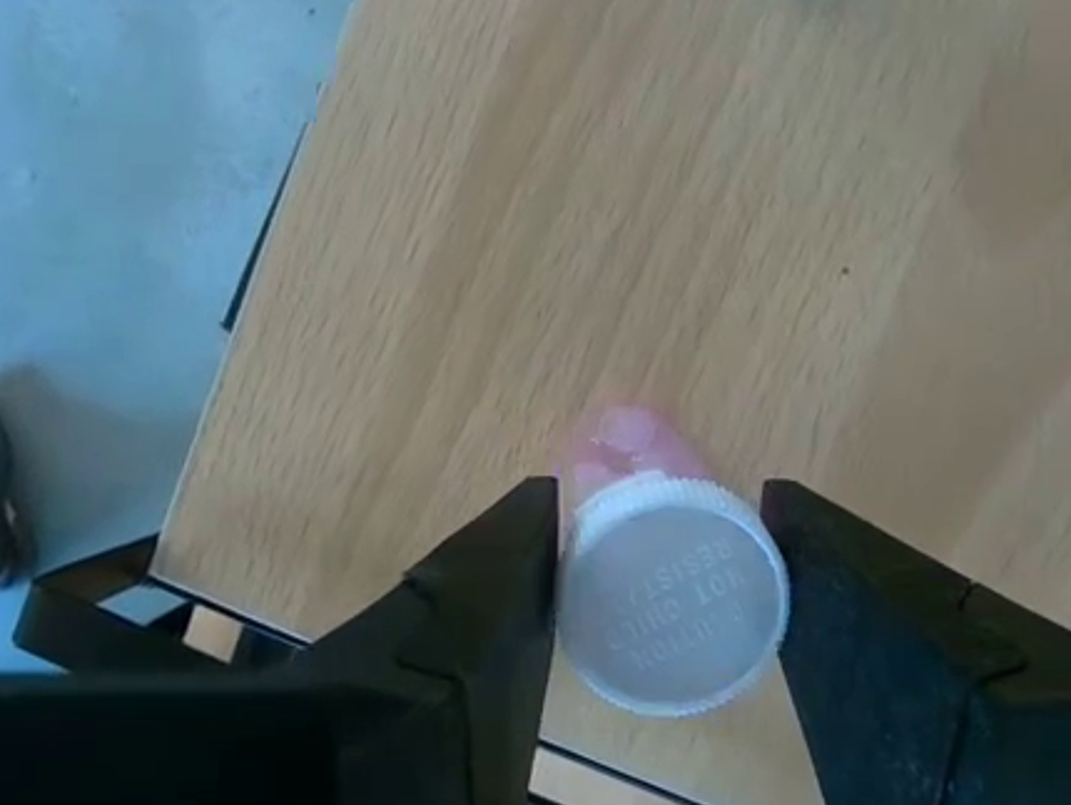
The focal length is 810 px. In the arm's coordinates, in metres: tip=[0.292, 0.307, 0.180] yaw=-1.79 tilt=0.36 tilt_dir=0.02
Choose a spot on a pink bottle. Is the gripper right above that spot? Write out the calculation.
Pink bottle: pixel (668, 594)
Spot straight below the gripper: (674, 519)
Offset right in the image ≈ 0.000 m
Offset up in the image ≈ -0.004 m
Image right, in the arm's axes = (cos(yaw), sin(yaw)) = (cos(-1.79), sin(-1.79)) = (-0.217, -0.976)
Image up, in the arm's axes = (-sin(yaw), cos(yaw)) = (0.976, -0.217)
Move = offset right × image right + offset up × image up = 0.000 × (-0.217, -0.976) + (-0.004) × (0.976, -0.217) = (-0.004, 0.001) m
New position = tip + move = (0.292, 0.307) + (-0.004, 0.001) = (0.288, 0.308) m
Distance to move = √((-0.004)² + 0.001²) = 0.004 m
Lined up (within 0.02 m)? 0.004 < 0.02, so yes
